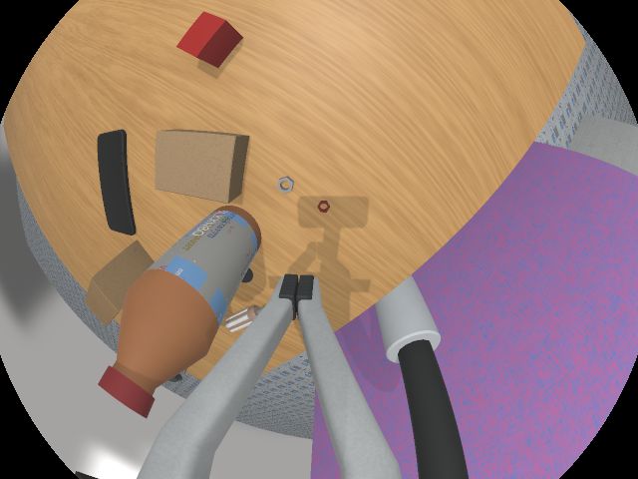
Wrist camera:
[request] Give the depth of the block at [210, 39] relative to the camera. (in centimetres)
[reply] Maybe 9.1 centimetres.
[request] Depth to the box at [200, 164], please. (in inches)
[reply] It's roughly 5.7 inches from the lens.
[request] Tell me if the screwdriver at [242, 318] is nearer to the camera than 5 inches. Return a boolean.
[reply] False
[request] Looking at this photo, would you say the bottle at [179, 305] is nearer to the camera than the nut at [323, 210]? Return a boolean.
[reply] True
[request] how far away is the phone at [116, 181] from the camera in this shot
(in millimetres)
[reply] Estimated at 171 millimetres.
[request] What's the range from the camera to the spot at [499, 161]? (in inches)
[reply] It's 6.2 inches away.
